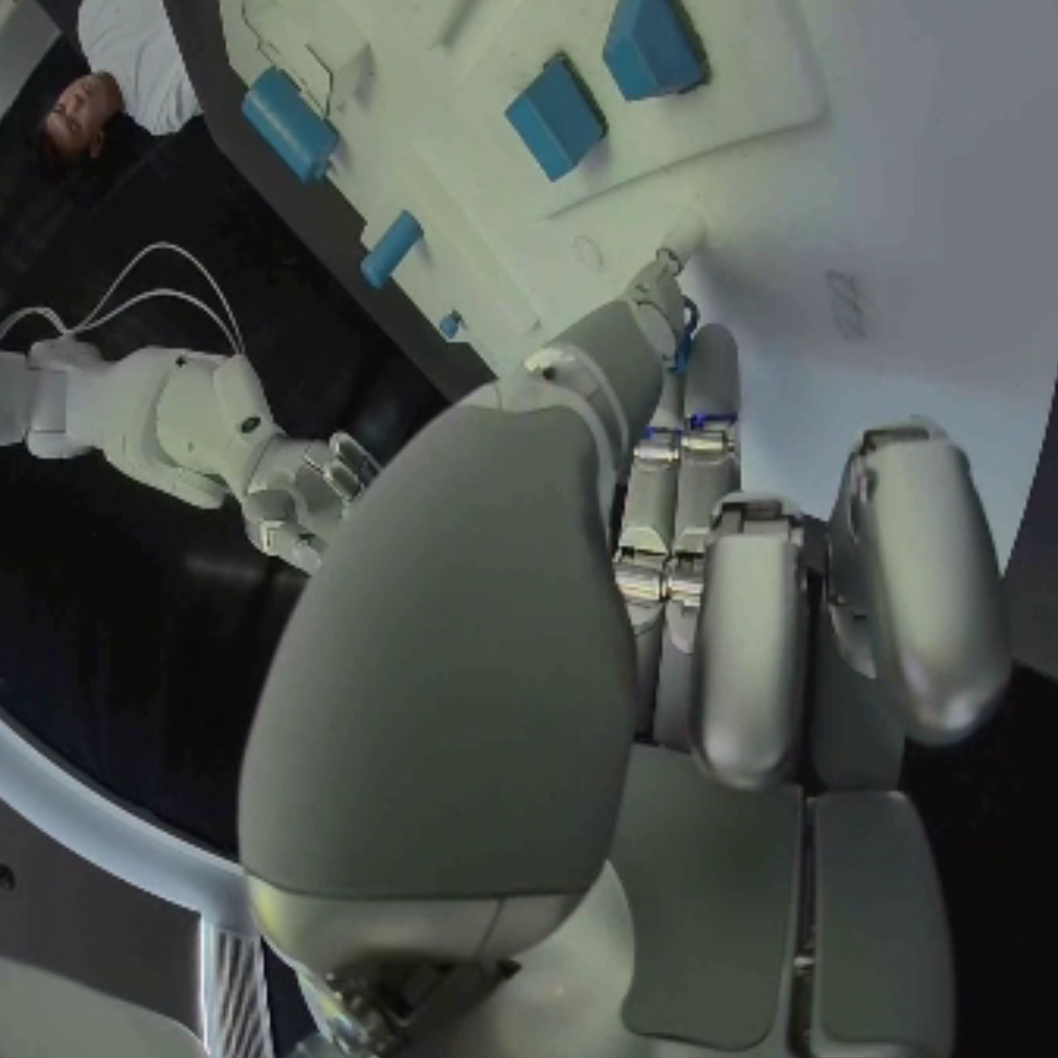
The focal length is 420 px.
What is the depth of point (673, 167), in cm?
10.7
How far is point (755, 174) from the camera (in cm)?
9.2
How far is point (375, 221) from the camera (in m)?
0.246
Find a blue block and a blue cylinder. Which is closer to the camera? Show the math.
Blue block: pixel (554, 114), depth ~ 9.2 cm
Blue cylinder: pixel (403, 237), depth ~ 20.5 cm
Depths: 9.2 < 20.5
Closer: blue block
